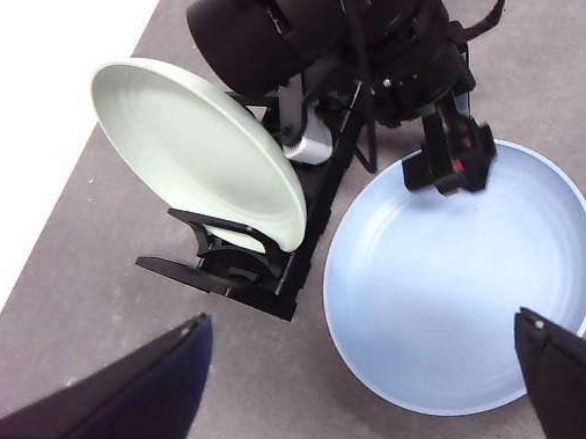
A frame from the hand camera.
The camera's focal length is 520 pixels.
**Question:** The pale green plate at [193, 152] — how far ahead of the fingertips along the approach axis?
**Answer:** 318 mm.

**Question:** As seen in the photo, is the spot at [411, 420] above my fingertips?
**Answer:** No.

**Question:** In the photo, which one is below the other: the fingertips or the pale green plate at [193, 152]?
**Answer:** The fingertips.

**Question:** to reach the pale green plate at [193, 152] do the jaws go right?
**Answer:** No.

